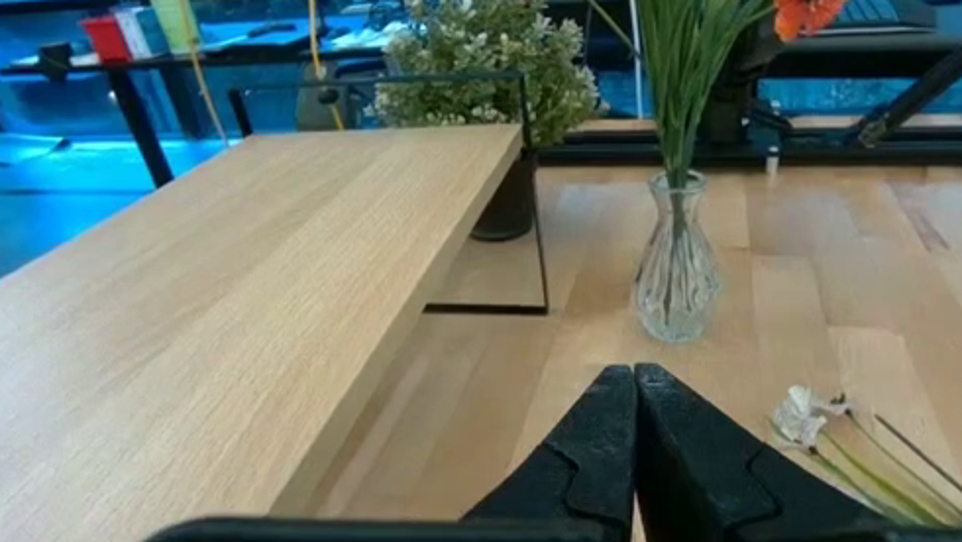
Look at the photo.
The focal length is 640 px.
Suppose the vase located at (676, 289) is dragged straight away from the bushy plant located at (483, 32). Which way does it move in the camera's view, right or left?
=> Right.
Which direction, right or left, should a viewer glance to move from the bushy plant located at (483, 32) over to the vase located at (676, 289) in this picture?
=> Right.
